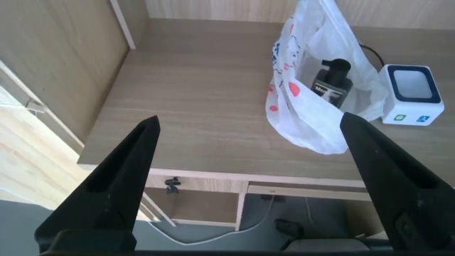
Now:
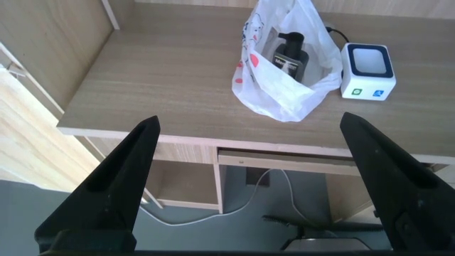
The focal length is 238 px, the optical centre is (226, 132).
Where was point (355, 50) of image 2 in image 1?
[395, 72]
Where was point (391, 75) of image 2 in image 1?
[438, 100]
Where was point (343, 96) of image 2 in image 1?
[384, 121]
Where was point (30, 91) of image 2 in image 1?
[48, 127]
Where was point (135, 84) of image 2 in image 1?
[158, 111]
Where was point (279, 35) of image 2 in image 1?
[322, 62]
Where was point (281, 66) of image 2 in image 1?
[322, 94]
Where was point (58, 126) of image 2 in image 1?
[79, 162]
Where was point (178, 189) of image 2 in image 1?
[192, 207]
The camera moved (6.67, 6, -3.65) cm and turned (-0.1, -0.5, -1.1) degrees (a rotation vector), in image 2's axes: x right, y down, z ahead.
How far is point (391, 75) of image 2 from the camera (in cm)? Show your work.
In image 1: (438, 100)
Lens distortion: small
Corrected for the turn = (438, 100) rotated by (0.1, 0.5, 1.1) degrees = (442, 103)
Parallax in x = 442 - 391 = 51 px
Pixels from centre = 442 - 226 = 216 px
Depth = (focal length · move right - pixels from centre · move ahead) / parallax = (238 · 6.67 - 216 · (-3.65)) / 51 = (1587.46 - (-788.4)) / 51 = 2375.86 / 51 = 46.6 cm
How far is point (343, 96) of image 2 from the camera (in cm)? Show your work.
In image 1: (384, 121)
Lens distortion: small
Corrected for the turn = (384, 121) rotated by (0.1, 0.5, 1.1) degrees = (387, 124)
Parallax in x = 387 - 343 = 44 px
Pixels from centre = 387 - 226 = 161 px
Depth = (focal length · move right - pixels from centre · move ahead) / parallax = (238 · 6.67 - 161 · (-3.65)) / 44 = (1587.46 - (-587.65)) / 44 = 2175.11 / 44 = 49.4 cm
